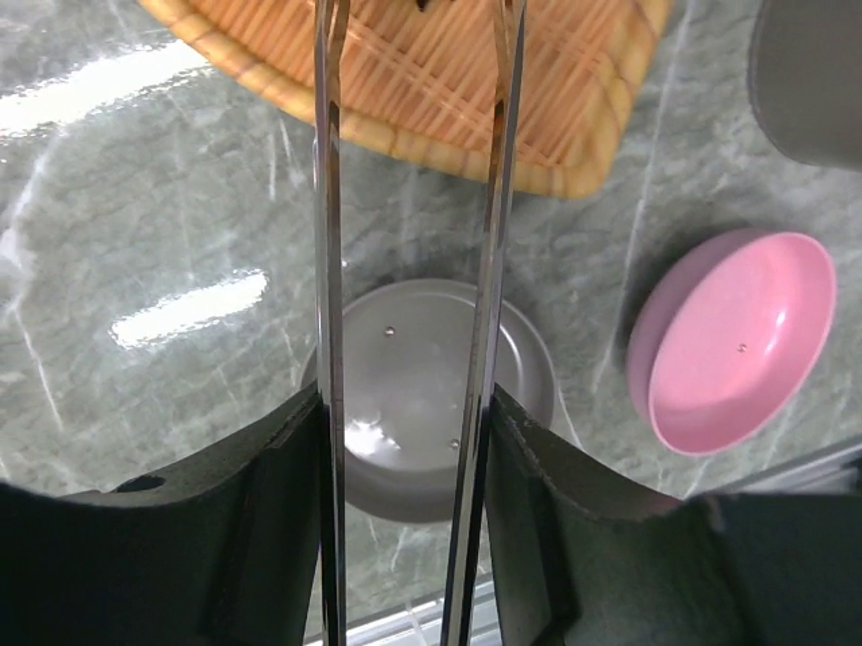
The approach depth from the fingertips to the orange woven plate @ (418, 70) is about 10.1 centimetres.
